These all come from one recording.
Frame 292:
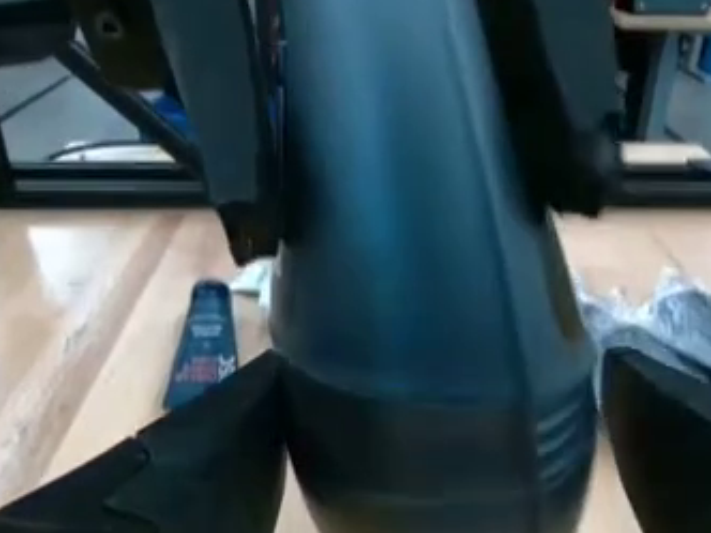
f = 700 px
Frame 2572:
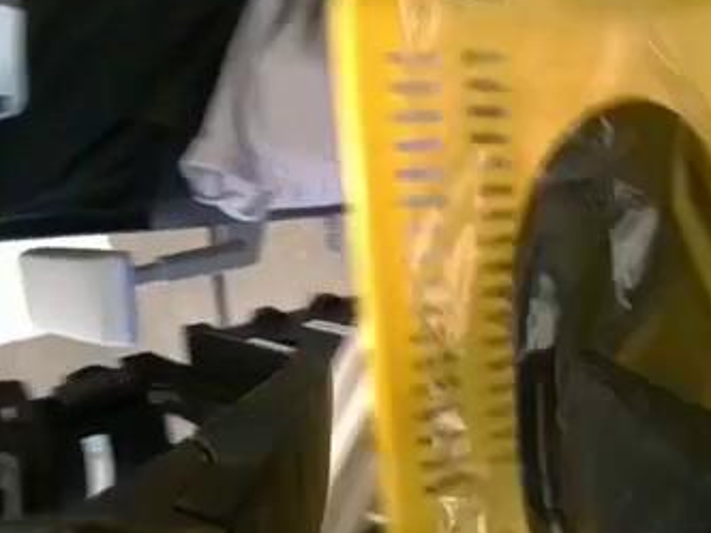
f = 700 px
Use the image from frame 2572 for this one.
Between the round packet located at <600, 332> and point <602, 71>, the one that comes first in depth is the round packet located at <600, 332>.
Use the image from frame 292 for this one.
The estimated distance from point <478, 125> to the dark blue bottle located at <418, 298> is 0.020m.
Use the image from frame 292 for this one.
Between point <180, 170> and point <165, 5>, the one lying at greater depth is point <180, 170>.
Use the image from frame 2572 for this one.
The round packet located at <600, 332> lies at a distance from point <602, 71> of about 0.070m.
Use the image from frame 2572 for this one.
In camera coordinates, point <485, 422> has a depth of 0.188m.
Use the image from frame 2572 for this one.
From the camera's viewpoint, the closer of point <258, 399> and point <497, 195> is point <258, 399>.
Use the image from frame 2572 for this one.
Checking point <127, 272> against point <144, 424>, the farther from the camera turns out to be point <127, 272>.
